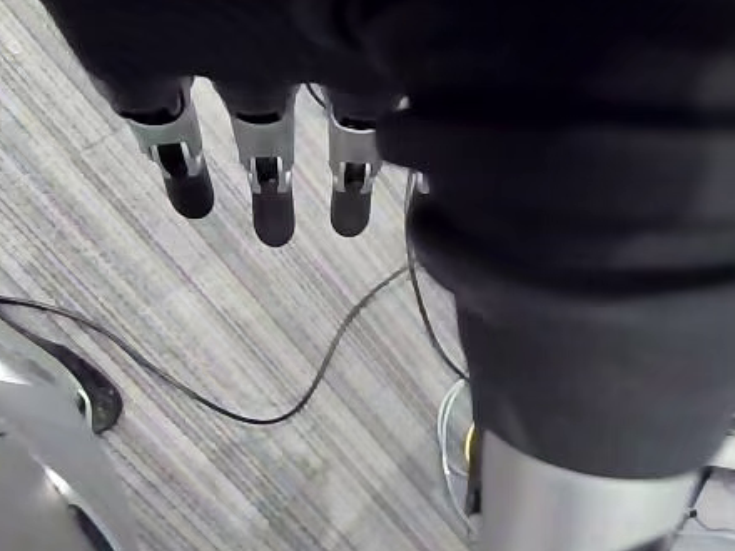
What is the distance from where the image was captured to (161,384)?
565mm

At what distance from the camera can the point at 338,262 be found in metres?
0.690

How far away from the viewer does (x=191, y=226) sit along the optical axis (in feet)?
1.963

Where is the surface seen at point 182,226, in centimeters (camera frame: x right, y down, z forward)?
(-22.1, -5.8, 59.4)

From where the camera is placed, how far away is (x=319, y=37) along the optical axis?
71 millimetres

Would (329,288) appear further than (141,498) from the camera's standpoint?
Yes

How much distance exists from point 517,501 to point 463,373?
0.709 metres

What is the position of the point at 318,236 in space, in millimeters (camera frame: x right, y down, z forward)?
(-68, -52, 679)

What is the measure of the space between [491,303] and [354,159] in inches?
4.14

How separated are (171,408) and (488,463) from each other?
1.843ft

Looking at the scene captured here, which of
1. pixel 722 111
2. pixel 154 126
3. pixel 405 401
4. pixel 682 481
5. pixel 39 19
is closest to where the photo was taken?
pixel 722 111

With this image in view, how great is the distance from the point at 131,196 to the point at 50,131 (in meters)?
0.102

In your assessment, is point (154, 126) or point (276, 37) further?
point (154, 126)

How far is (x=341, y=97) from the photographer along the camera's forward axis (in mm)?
132

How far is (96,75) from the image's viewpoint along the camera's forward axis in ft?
0.335

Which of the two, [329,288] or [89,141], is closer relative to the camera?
[89,141]

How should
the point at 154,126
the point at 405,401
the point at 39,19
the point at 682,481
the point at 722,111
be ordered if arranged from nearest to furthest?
the point at 722,111 → the point at 682,481 → the point at 154,126 → the point at 39,19 → the point at 405,401

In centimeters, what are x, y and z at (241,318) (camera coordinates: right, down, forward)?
(-15.8, 5.4, 61.8)

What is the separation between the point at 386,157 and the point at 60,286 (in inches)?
22.24

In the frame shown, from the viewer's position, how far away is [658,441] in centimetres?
6.4

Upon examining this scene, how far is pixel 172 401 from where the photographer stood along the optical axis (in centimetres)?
56.9

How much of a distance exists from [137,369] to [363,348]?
0.954ft

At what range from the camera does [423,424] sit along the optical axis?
72.9cm
